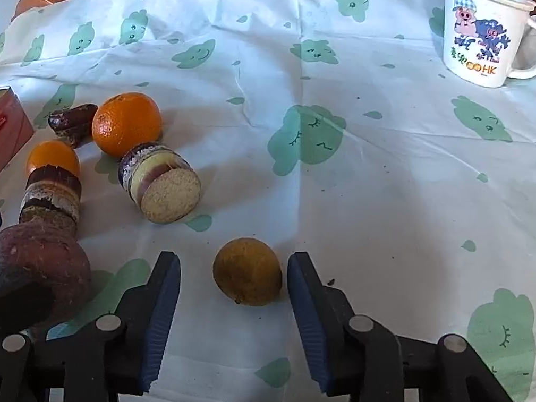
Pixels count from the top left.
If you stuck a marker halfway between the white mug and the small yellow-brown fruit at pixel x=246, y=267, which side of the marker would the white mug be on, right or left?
right
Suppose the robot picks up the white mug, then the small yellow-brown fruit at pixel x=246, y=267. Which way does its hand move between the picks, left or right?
left
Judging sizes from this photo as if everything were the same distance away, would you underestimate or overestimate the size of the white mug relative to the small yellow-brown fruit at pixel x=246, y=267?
underestimate
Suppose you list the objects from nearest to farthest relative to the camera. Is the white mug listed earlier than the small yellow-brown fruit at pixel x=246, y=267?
no
